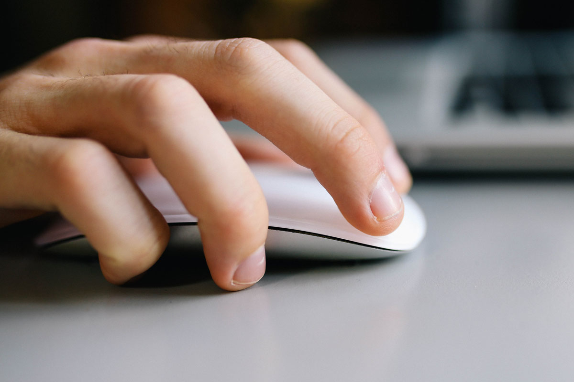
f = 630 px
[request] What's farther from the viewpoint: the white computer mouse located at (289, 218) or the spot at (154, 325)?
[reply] The white computer mouse located at (289, 218).
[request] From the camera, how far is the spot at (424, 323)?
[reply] 14.8 cm.
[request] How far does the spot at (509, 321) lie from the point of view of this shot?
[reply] 14.7 cm.
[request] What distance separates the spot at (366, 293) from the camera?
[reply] 16.3 cm.
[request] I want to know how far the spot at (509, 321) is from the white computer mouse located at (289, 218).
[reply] 6.4 cm.
